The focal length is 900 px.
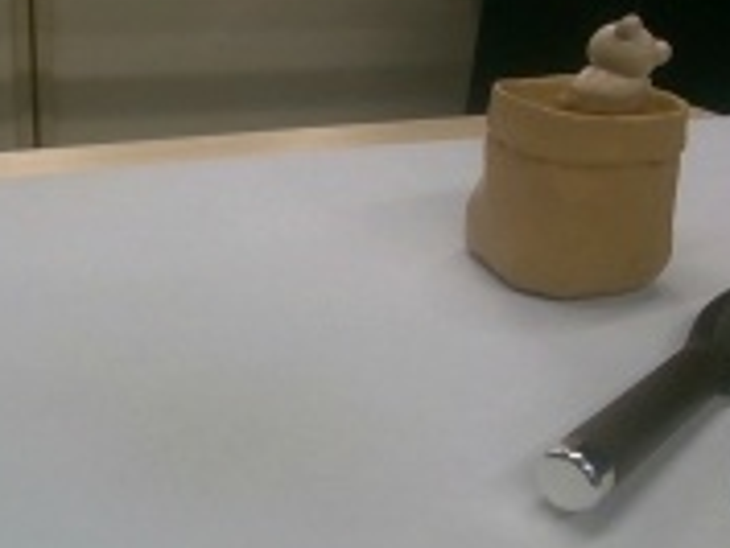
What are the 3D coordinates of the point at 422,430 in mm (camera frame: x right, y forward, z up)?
(17, 289, -50)

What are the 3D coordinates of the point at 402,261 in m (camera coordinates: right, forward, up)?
(0.015, 0.399, 0.005)

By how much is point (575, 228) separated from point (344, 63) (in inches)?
57.37

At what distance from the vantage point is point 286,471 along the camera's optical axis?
261 mm

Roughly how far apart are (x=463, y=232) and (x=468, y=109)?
120.8cm

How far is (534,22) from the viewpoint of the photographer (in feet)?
5.068

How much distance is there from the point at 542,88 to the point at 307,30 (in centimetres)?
135.8

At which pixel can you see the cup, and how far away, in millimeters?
[575, 183], 358 millimeters

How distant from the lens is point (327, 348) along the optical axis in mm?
326

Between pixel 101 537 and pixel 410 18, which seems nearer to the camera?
pixel 101 537

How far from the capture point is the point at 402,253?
1.329 ft

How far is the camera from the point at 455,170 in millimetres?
512

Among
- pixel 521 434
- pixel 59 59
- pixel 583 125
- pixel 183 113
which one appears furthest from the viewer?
pixel 183 113

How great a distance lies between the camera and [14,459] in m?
0.248

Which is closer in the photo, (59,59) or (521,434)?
(521,434)

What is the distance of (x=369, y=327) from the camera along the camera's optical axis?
34.4 centimetres

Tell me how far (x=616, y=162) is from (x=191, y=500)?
0.210 m

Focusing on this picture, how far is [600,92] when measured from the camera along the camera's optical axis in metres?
0.393
